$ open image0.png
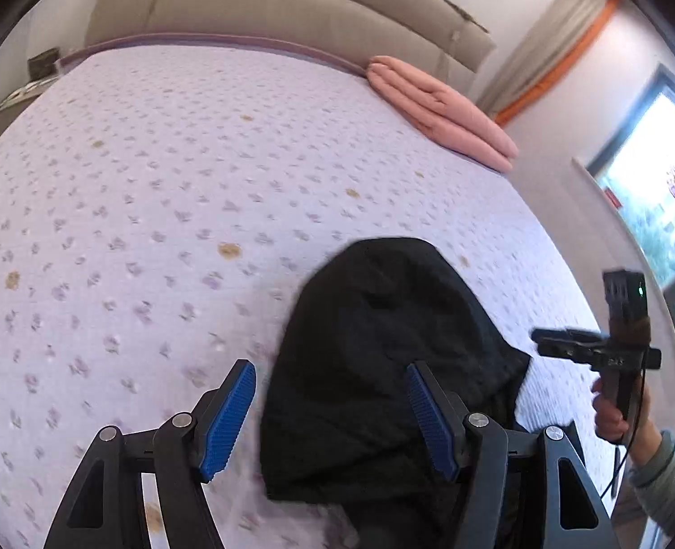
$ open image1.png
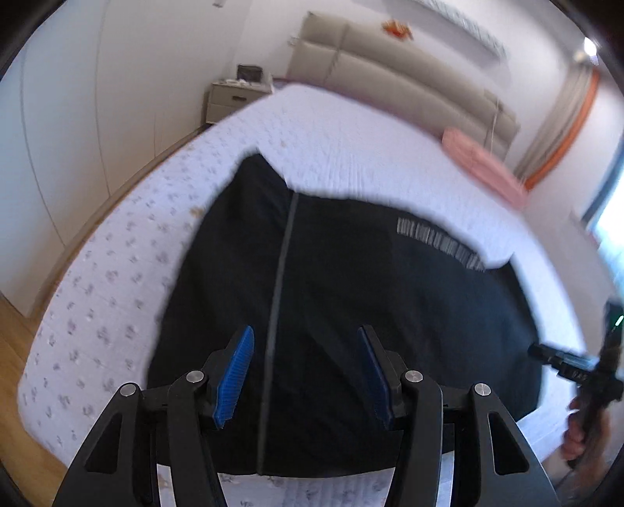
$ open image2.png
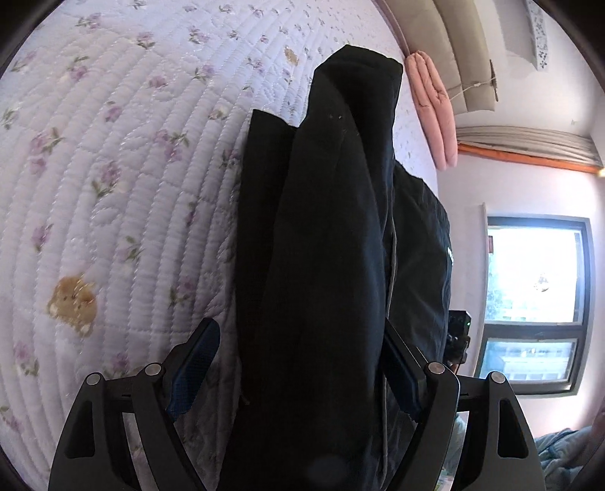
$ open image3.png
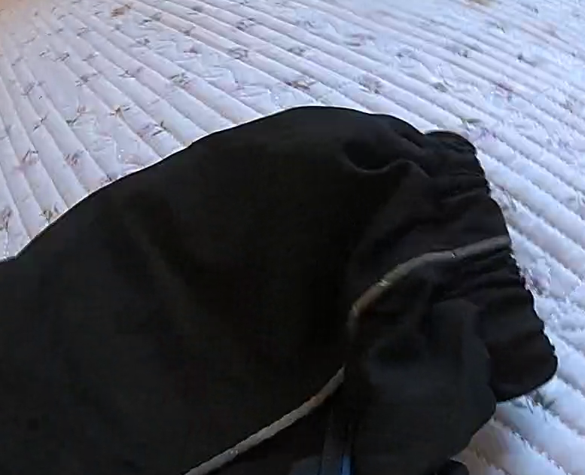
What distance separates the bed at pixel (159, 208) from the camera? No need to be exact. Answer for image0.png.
24 cm

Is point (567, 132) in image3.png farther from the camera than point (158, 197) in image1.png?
Nope

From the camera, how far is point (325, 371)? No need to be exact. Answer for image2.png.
8 cm

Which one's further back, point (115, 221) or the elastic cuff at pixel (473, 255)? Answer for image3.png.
Point (115, 221)

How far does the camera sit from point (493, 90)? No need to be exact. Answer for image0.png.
147 cm

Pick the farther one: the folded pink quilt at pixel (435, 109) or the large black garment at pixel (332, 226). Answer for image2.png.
The folded pink quilt

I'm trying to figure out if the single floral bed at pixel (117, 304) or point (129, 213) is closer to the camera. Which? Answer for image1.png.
The single floral bed at pixel (117, 304)

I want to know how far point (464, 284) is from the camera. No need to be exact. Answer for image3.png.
11 cm

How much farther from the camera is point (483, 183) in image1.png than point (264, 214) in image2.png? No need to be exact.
101 cm

